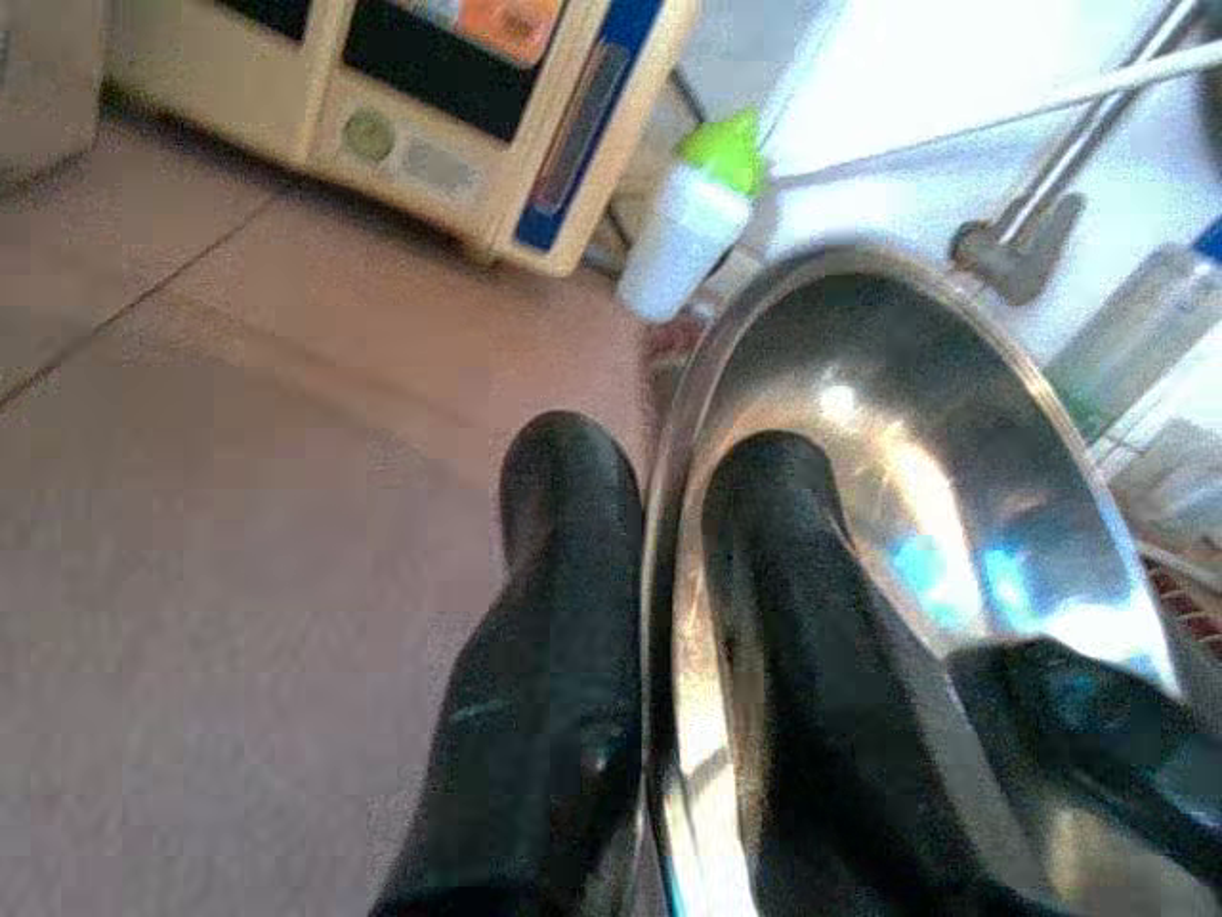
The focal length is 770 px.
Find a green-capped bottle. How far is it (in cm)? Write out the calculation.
Pixel: (692, 214)
Edge pixels: (650, 319), (746, 109)
Apparent span = √((746 − 650)² + (319 − 109)²) = 231 px
True span ≈ 11.7 cm
Distance from the camera = focal length × true span ÷ apparent span = 770 × 11.7 ÷ 231 = 39.0 cm
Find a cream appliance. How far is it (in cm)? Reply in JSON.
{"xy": [440, 94], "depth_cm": 30.0}
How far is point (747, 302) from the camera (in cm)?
11.7
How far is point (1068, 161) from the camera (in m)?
0.470
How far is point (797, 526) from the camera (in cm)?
7.7
